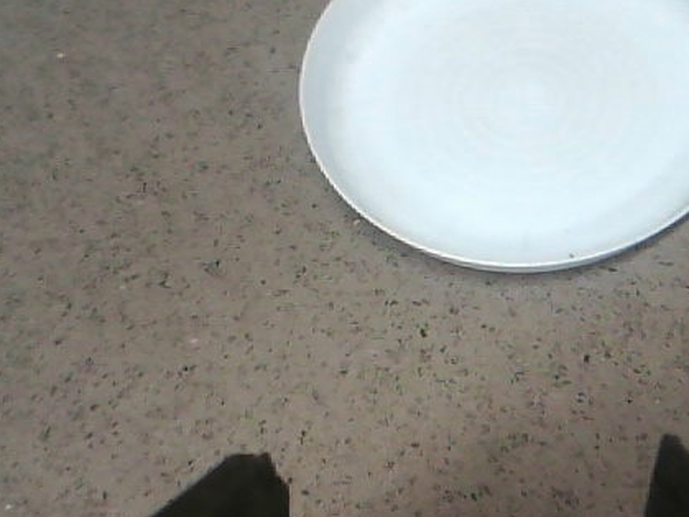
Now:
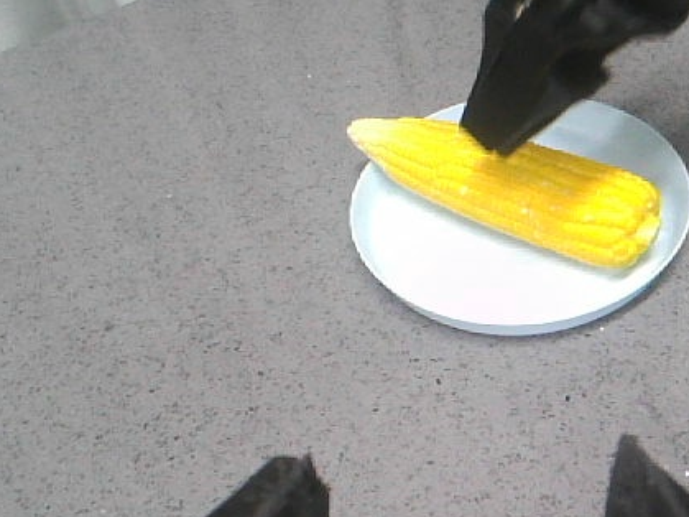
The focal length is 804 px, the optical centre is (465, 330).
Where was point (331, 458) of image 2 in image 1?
[290, 438]
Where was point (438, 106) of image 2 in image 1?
out of view
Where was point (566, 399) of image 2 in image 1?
[585, 359]
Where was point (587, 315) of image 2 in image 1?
[614, 245]
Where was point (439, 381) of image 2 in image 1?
[424, 332]
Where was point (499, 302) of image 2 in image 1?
[498, 221]
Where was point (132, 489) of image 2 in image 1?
[42, 478]
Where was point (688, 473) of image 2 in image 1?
out of view
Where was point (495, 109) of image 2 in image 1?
moved
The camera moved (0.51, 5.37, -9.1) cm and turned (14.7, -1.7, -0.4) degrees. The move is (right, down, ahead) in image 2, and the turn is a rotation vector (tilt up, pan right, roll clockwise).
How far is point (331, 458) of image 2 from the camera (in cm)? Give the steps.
Same point in image 1: (290, 438)
Lens distortion: small
With the camera's turn undone = (290, 438) rotated by (-14.7, 1.7, 0.4) degrees = (302, 658)
Parallax in y = 658 - 458 = 200 px
Pixels from centre = 658 - 330 = 328 px
Depth = (focal length * move down - pixels from centre * move ahead) / parallax = (804 * 5.37 - 328 * (-9.1)) / 200 = (4317.48 - (-2984.8)) / 200 = 7302.28 / 200 = 36.5 cm
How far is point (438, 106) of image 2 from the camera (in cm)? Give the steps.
Same point in image 1: out of view, so can't triangulate
Depth by eye: about 52.9 cm
